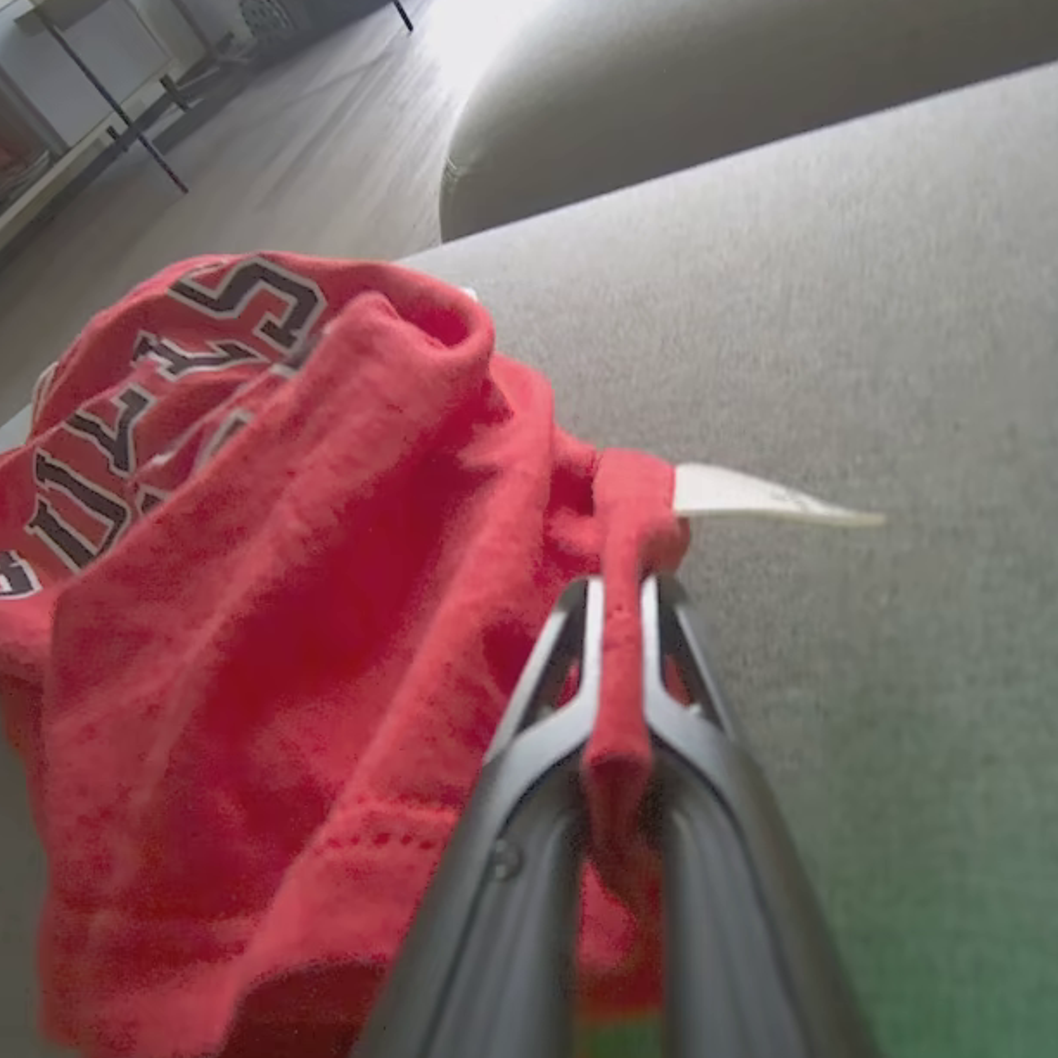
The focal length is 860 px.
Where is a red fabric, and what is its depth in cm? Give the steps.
Location: (256, 671)
Opposite edges: (49, 881), (662, 463)
Apparent size = sqrt((662 - 49)^2 + (881 - 463)^2) = 742 px
True size: about 10.6 cm
Depth = focal length * true size / apparent size = 860 * 10.6 / 742 = 12.3 cm
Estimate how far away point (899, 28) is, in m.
0.41
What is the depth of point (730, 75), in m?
0.45
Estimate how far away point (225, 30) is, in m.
2.54
